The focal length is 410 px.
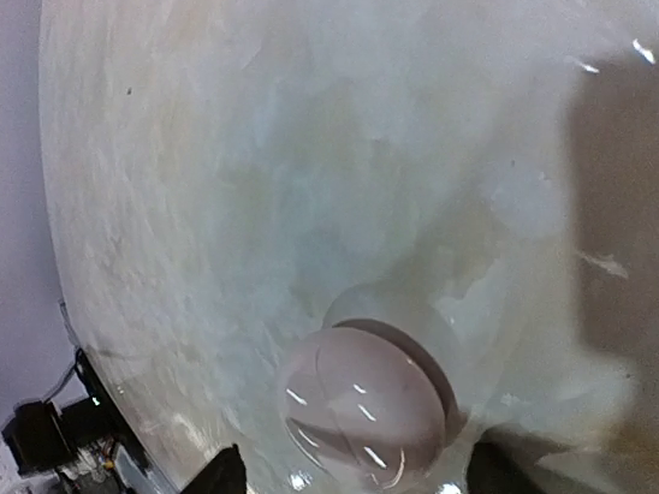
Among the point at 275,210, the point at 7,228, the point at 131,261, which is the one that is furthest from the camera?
the point at 7,228

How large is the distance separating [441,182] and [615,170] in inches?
1.43

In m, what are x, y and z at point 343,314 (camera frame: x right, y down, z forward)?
(0.004, 0.019, 0.115)

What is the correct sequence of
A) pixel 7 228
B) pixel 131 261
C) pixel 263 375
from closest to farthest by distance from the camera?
pixel 263 375
pixel 131 261
pixel 7 228

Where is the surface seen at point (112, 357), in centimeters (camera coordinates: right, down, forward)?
(-21.4, 10.6, 35.4)

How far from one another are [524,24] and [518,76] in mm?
10

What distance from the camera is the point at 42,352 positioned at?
22.08 inches

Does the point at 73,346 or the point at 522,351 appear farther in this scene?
the point at 73,346

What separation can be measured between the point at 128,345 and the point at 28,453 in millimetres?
261

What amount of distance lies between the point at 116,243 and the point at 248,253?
15.7 centimetres

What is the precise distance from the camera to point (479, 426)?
0.091 meters

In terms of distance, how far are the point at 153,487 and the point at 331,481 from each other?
0.459 m

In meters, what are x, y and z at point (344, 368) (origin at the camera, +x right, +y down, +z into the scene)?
(0.003, 0.029, 0.096)

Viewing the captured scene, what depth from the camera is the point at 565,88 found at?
0.202 feet

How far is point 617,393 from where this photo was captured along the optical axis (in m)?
0.066

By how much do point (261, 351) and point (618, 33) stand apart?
0.479 ft

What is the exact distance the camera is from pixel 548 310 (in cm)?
7.4

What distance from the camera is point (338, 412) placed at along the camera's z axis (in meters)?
0.099

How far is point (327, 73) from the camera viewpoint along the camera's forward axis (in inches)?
3.85

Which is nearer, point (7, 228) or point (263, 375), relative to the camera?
point (263, 375)

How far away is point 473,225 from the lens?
8.2cm

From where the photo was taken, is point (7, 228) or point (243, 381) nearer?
point (243, 381)

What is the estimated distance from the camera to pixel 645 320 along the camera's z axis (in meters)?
0.060
